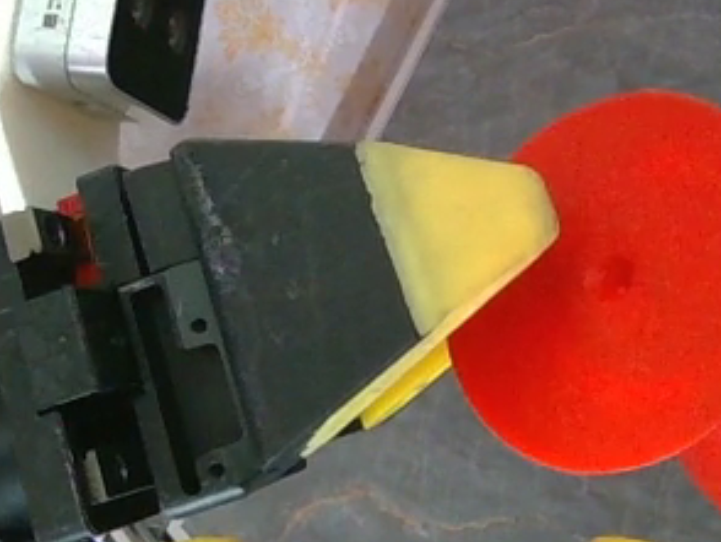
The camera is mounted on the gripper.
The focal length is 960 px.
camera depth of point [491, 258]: 17.1 cm
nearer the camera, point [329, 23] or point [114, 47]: point [114, 47]
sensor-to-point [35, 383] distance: 16.6 cm
